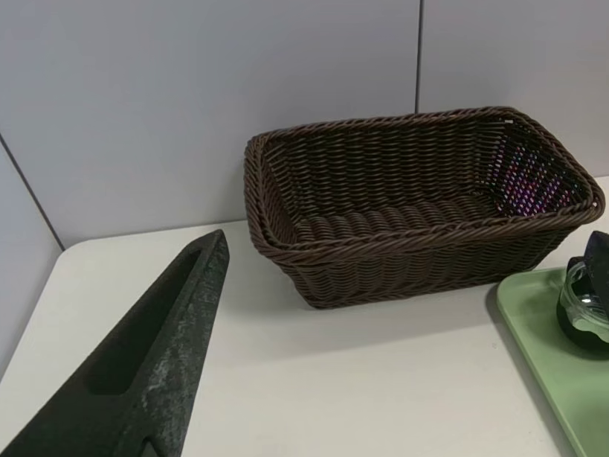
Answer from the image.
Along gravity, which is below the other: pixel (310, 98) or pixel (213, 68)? Pixel (310, 98)
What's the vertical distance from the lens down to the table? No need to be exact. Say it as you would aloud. Three hundred twenty-three millimetres
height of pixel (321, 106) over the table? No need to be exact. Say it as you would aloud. One hundred twenty-five millimetres
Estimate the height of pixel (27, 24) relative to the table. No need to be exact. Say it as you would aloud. Two hundred twenty-one millimetres
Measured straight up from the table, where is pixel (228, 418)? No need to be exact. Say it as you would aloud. Zero millimetres
